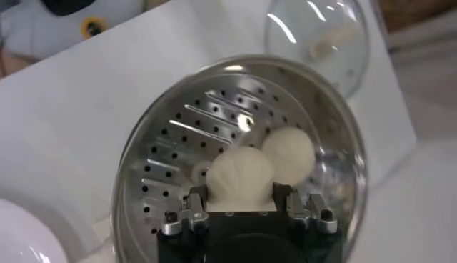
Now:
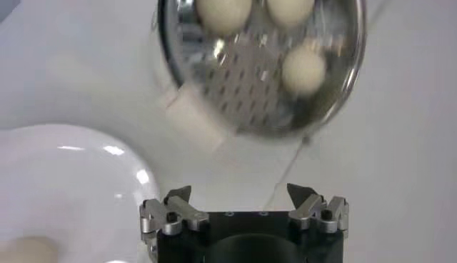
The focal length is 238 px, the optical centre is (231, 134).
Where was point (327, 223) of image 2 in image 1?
on the gripper
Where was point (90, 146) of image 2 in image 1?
[16, 227]
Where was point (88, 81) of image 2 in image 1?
[54, 157]
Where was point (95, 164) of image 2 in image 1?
[11, 250]
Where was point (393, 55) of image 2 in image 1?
[399, 224]
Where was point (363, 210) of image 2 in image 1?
out of view
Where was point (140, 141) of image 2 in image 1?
[80, 235]
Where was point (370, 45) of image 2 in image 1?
[378, 199]
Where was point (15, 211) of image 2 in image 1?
out of view
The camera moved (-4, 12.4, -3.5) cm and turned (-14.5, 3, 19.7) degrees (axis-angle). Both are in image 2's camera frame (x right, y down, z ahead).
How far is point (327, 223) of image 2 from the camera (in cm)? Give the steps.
Match in image 1: it moves with the camera, so can't triangulate
Depth ≈ 14.7 cm
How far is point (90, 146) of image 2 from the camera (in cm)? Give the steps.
Match in image 1: (16, 227)
Lens distortion: small
Corrected for the turn = (16, 227) rotated by (14.5, -3, -19.7) degrees = (48, 230)
Parallax in y = 230 − 146 = 84 px
Pixels from centre = 230 − 134 = 96 px
Depth = (focal length × move down − pixels from centre × move ahead) / parallax = (238 × 12.4 − 96 × (-3.5)) / 84 = (2951.2 − (-336)) / 84 = 3287.2 / 84 = 39.1 cm
